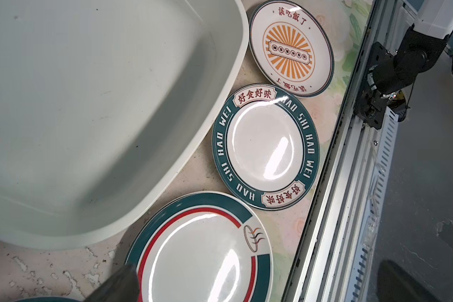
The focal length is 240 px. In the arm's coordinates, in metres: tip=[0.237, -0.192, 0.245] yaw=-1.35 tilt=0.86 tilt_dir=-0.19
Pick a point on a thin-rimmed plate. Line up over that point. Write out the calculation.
Thin-rimmed plate: at (199, 254)
Going straight down, the gripper lands at: (173, 233)
Error right in the image: about 0.034 m
Error up in the image: about -0.024 m
Image right, in the arm's axes = (cos(yaw), sin(yaw)) = (cos(-1.35), sin(-1.35)) = (0.219, -0.976)
Image up, in the arm's axes = (-sin(yaw), cos(yaw)) = (0.976, 0.219)
Move = error right * image right + error up * image up = 0.034 * (0.219, -0.976) + (-0.024) * (0.976, 0.219) = (-0.016, -0.038) m
Goal = tip + move = (0.237, -0.192) + (-0.016, -0.038) = (0.221, -0.230) m
Length of the move = sqrt((-0.016)^2 + (-0.038)^2) = 0.041 m
Lined up already (within 0.02 m)? 0.041 >= 0.02, so no
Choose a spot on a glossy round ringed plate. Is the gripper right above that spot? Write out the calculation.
Glossy round ringed plate: at (264, 133)
Going straight down, the gripper lands at: (173, 233)
Error right in the image: about 0.126 m
Error up in the image: about 0.133 m
Image right, in the arm's axes = (cos(yaw), sin(yaw)) = (cos(-1.35), sin(-1.35)) = (0.219, -0.976)
Image up, in the arm's axes = (-sin(yaw), cos(yaw)) = (0.976, 0.219)
Move = error right * image right + error up * image up = 0.126 * (0.219, -0.976) + 0.133 * (0.976, 0.219) = (0.157, -0.094) m
Goal = tip + move = (0.237, -0.192) + (0.157, -0.094) = (0.394, -0.286) m
Length of the move = sqrt(0.157^2 + (-0.094)^2) = 0.183 m
Lined up (within 0.02 m)? 0.183 >= 0.02, so no
